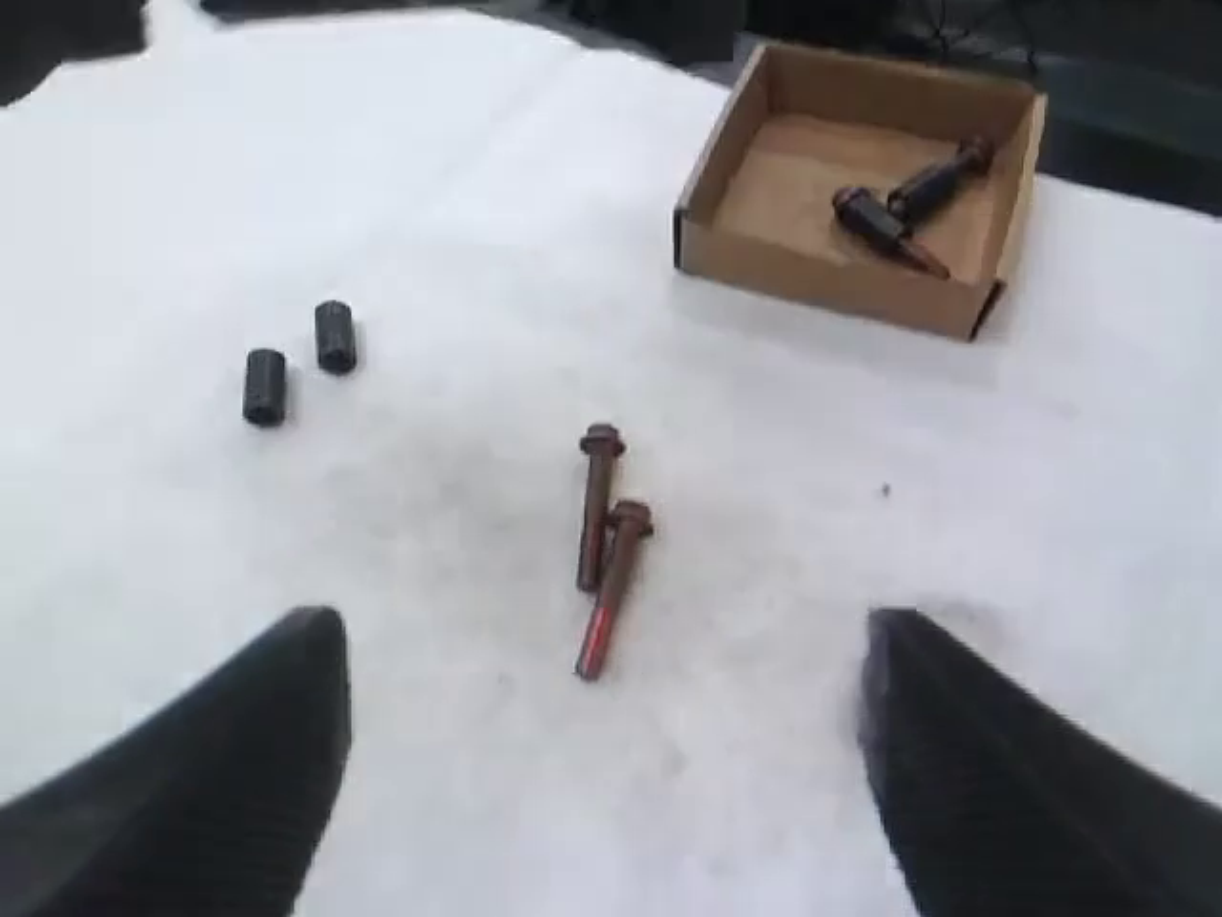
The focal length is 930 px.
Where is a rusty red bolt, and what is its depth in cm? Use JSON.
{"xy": [631, 516], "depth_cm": 37.8}
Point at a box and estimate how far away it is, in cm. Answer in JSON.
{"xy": [816, 123], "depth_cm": 54.9}
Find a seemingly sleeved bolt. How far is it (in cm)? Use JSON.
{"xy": [604, 447], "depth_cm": 40.0}
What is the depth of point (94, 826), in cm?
7.0
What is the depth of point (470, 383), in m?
0.439
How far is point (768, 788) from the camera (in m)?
0.326
